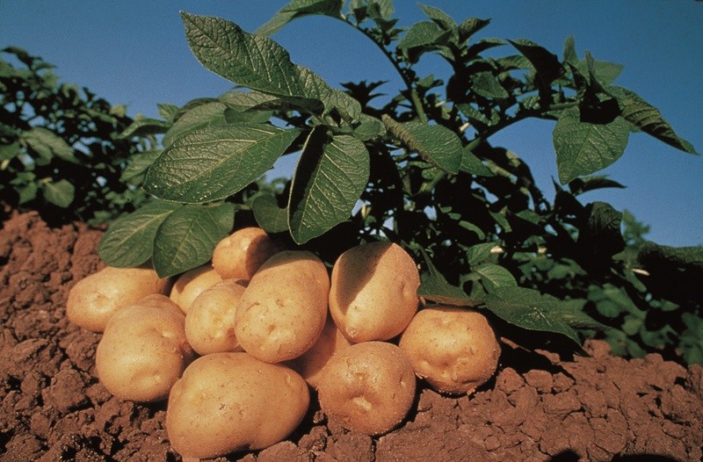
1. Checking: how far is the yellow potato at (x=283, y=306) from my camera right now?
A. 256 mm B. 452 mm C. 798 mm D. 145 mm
B
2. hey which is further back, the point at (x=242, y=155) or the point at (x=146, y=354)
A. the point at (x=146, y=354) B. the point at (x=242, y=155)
A
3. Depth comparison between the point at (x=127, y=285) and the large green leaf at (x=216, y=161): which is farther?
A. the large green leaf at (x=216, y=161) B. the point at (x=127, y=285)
B
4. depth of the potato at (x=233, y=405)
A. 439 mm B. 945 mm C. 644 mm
A
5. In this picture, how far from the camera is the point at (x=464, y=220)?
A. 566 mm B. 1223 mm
A
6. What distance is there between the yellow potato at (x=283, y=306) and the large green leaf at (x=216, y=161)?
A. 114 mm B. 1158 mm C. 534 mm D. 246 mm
A
